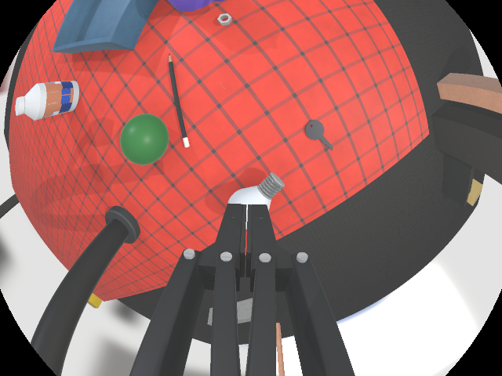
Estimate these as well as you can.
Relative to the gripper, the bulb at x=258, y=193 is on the right.
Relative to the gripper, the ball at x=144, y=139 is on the left.
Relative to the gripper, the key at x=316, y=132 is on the right.
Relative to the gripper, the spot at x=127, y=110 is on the left.
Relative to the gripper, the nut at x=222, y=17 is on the left.
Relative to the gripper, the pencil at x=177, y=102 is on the left.
